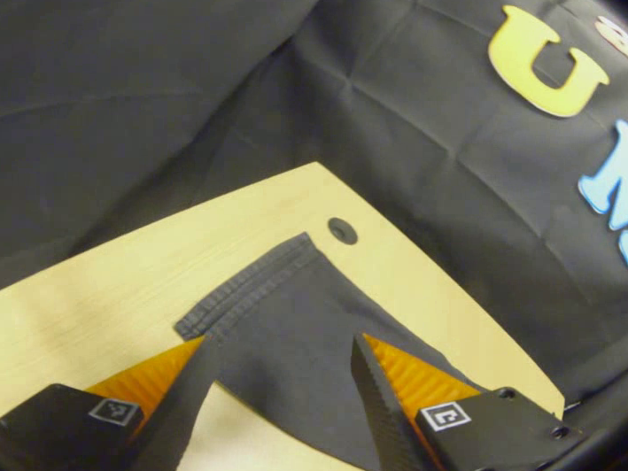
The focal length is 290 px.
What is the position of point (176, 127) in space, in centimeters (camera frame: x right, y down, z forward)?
(-39.8, -36.4, 69.9)

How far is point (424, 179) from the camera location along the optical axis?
0.69 meters

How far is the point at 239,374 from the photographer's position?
0.21m

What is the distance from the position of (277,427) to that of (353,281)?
0.24m

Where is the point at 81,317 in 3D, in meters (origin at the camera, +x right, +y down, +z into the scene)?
(-0.197, 0.085, 0.172)

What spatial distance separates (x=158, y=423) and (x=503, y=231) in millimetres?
774

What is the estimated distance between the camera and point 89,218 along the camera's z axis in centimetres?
65.3

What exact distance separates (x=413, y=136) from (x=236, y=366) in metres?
0.70

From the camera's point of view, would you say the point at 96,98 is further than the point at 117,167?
No

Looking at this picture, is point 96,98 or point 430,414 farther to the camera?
point 96,98

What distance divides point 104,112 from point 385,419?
0.74 meters

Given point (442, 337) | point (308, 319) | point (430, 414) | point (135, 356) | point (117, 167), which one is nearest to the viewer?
point (430, 414)

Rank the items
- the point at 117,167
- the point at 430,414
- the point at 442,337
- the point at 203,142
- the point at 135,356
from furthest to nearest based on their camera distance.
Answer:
the point at 203,142, the point at 117,167, the point at 442,337, the point at 135,356, the point at 430,414

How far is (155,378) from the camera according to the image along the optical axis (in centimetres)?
8.8

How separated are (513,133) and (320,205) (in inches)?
21.50

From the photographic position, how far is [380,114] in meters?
0.69

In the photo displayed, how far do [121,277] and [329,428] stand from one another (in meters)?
0.26

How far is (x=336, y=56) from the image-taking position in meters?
0.68

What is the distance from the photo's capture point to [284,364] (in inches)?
9.66

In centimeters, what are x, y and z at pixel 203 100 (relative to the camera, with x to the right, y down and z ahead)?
(-31.8, -45.5, 69.5)

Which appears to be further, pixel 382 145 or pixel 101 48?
pixel 382 145

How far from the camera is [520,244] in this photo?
0.59m

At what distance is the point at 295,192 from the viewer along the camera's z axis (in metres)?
0.48
